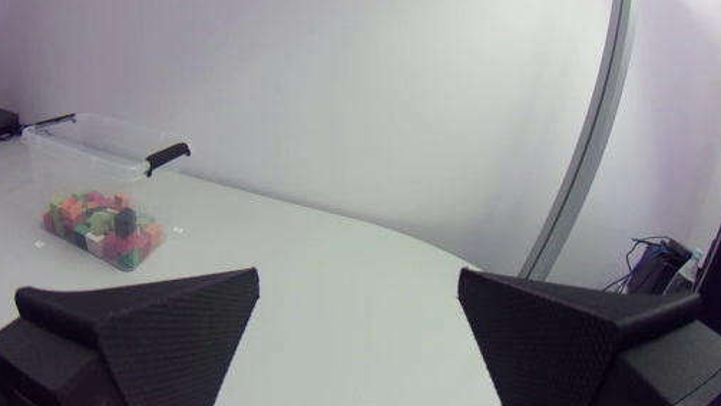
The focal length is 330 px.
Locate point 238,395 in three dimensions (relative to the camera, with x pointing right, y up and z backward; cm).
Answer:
(-13.4, -21.2, -29.6)

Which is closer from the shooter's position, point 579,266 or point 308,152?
point 308,152

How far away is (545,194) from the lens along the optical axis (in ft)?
2.873

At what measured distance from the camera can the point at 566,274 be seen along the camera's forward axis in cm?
98.3

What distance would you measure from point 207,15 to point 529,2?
32.87 inches

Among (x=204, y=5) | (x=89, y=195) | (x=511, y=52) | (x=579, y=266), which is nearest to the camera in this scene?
(x=89, y=195)

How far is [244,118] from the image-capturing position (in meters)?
0.749

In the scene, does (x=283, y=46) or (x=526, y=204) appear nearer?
(x=283, y=46)

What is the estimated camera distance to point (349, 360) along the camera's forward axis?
1.308 feet

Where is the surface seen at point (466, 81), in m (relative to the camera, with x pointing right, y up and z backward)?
(0.265, 0.303, -0.745)

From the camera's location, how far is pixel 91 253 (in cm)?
38.1

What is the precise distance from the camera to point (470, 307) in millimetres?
104

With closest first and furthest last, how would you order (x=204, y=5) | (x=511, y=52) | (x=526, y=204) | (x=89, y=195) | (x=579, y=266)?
(x=89, y=195) < (x=204, y=5) < (x=511, y=52) < (x=526, y=204) < (x=579, y=266)

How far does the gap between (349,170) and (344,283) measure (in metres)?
0.335

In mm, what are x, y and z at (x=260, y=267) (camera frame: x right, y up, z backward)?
(-171, -111, -533)

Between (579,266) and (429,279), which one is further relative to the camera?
(579,266)

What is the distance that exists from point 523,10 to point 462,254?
0.720 m

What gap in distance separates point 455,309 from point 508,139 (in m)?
0.489

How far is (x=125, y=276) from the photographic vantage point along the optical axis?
1.261 ft

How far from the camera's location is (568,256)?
0.952 m

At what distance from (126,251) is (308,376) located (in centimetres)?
30.7

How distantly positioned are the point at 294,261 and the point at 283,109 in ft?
1.237

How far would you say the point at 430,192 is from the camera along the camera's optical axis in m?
0.851
